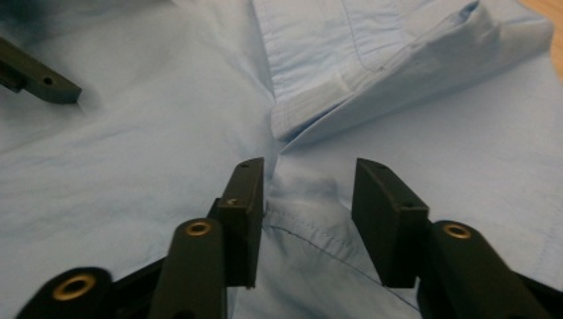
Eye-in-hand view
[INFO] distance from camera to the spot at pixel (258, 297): 11 cm
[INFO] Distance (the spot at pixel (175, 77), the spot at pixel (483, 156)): 16 cm
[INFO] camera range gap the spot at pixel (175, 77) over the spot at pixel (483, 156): 2 cm
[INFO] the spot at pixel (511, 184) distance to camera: 13 cm
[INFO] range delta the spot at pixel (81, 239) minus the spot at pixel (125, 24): -6 cm
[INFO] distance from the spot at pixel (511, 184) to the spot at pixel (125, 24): 23 cm
